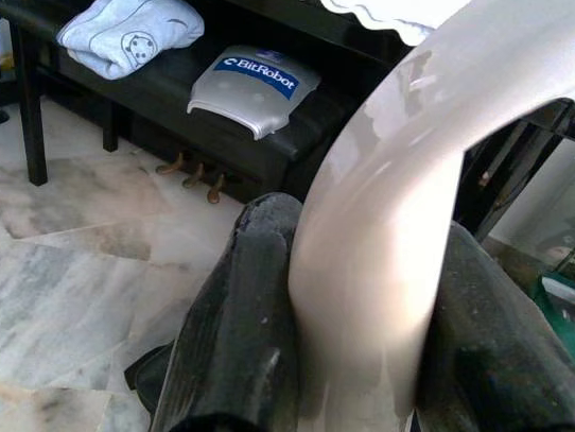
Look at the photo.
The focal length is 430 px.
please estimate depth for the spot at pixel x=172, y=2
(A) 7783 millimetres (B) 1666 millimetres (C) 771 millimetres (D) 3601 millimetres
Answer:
(C) 771 millimetres
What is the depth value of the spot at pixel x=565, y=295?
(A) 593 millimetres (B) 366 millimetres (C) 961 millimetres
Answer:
(C) 961 millimetres
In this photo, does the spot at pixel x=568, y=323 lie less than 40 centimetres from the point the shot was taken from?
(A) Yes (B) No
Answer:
(B) No
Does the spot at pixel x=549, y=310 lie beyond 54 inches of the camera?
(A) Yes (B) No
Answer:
(B) No
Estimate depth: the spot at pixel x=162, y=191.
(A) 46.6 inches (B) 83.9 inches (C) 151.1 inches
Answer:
(A) 46.6 inches
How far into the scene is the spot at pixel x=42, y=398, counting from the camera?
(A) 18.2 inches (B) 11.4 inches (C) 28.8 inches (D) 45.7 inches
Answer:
(C) 28.8 inches
